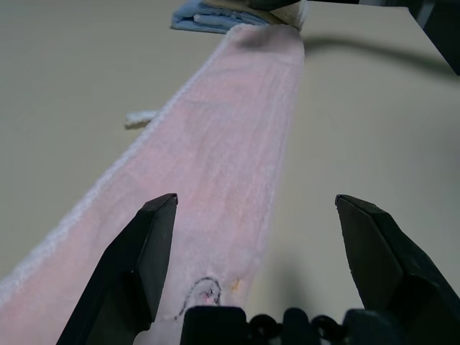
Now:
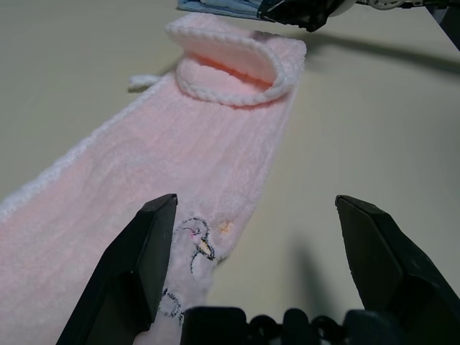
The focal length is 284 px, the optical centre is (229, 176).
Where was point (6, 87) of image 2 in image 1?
[4, 130]
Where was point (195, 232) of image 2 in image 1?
[207, 294]
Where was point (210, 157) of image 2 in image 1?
[215, 204]
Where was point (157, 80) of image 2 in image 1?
[154, 115]
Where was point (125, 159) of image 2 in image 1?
[131, 213]
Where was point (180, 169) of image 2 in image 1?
[186, 221]
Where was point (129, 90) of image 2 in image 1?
[126, 127]
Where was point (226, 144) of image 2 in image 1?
[229, 188]
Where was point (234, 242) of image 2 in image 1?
[244, 297]
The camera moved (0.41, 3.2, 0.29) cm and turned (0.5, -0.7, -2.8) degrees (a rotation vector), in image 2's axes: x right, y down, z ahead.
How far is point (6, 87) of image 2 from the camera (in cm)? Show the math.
Match in image 1: (4, 130)
Lens distortion: small
Without the rotation = (4, 130) rotated by (-0.5, 0.7, 2.8) degrees = (12, 122)
Shift in y = 122 - 87 = 35 px
Pixels from centre = 122 - 176 = -54 px
Depth = (focal length * move down - pixels from centre * move ahead) / shift = (284 * 3.2 - (-54) * 0.29) / 35 = (908.8 - (-15.66)) / 35 = 924.46 / 35 = 26.4 cm
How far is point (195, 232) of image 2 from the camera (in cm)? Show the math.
Match in image 1: (207, 294)
Lens distortion: small
Without the rotation = (207, 294) rotated by (-0.5, 0.7, 2.8) degrees = (205, 296)
Shift in y = 296 - 232 = 64 px
Pixels from centre = 296 - 176 = 120 px
Depth = (focal length * move down - pixels from centre * move ahead) / shift = (284 * 3.2 - 120 * 0.29) / 64 = (908.8 - 34.8) / 64 = 874 / 64 = 13.7 cm
